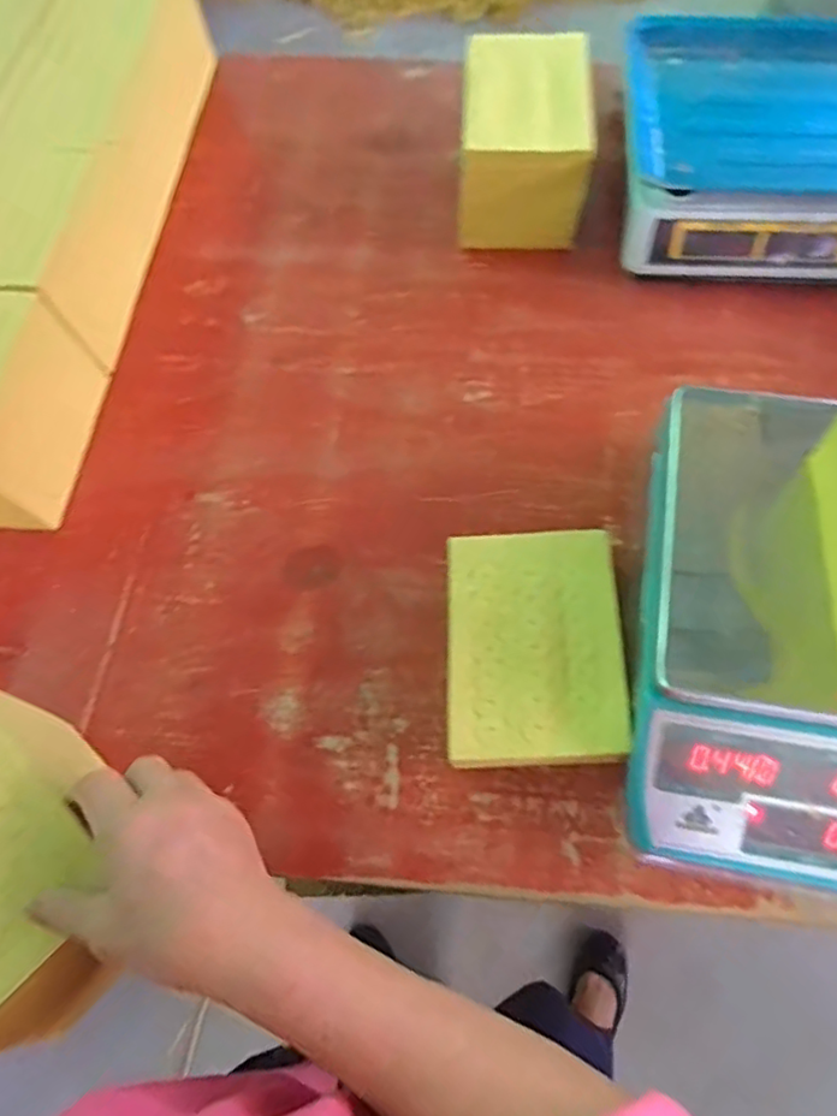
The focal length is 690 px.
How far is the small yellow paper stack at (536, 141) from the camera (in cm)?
67.8
